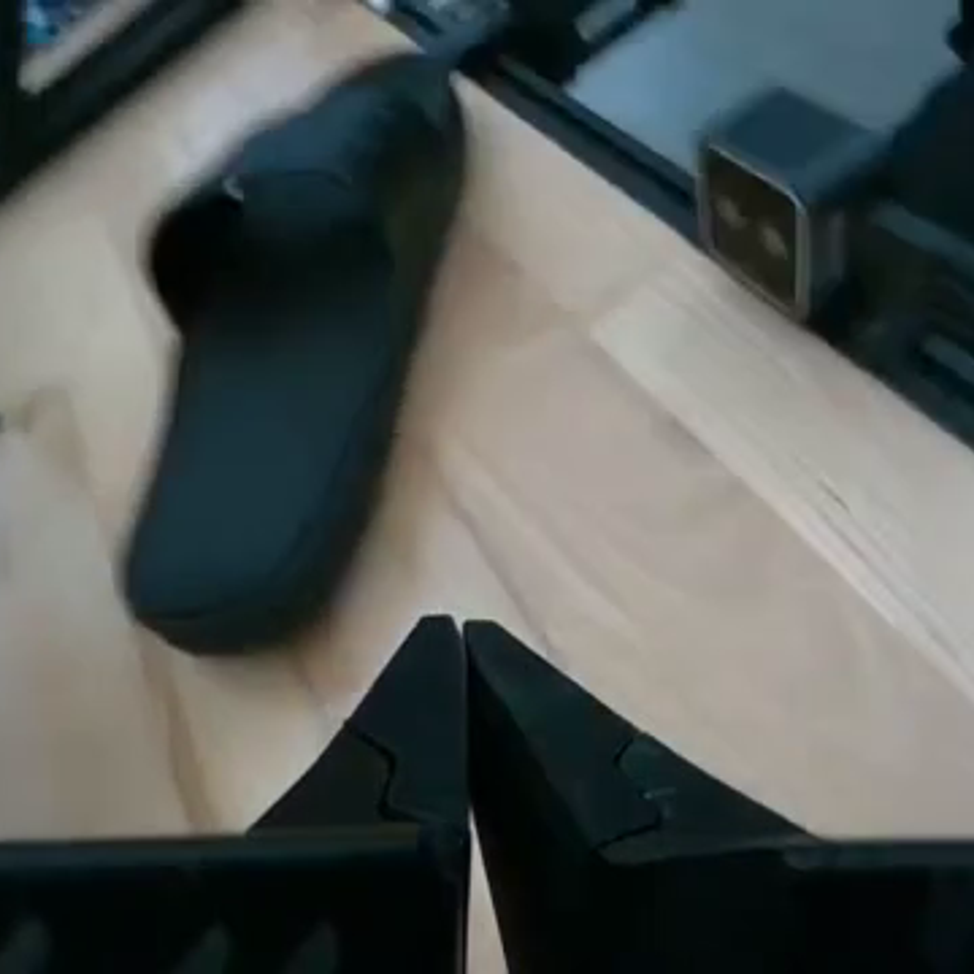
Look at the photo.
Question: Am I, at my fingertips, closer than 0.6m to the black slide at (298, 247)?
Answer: yes

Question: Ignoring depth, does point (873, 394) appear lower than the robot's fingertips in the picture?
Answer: no

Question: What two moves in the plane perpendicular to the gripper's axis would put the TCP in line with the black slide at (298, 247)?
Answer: 0.043m to the left; 0.030m up

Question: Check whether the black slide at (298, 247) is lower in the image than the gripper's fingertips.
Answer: no

